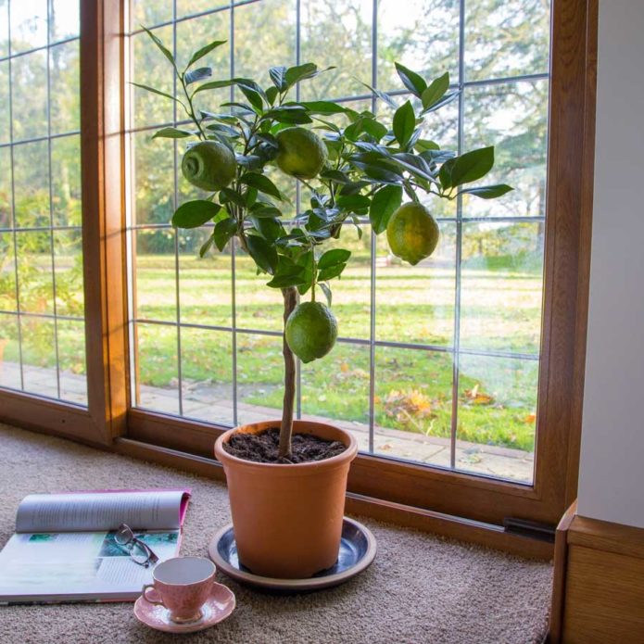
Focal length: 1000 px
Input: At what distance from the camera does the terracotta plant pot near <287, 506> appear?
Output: About 4.9 ft
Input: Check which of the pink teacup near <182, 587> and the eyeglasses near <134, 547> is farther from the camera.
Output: The eyeglasses
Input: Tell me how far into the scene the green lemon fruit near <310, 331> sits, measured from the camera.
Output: About 4.6 ft
